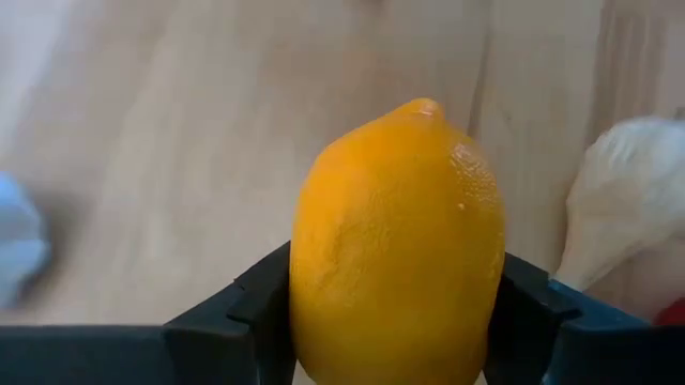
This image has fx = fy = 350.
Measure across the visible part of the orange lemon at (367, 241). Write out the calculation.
True size ≈ 4.5 cm
Endpoints: (291, 241), (504, 241)
Apparent size = 504 - 291 = 213 px
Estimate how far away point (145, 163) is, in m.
0.141
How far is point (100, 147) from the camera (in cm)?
14.4
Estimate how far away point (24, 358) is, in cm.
3.5
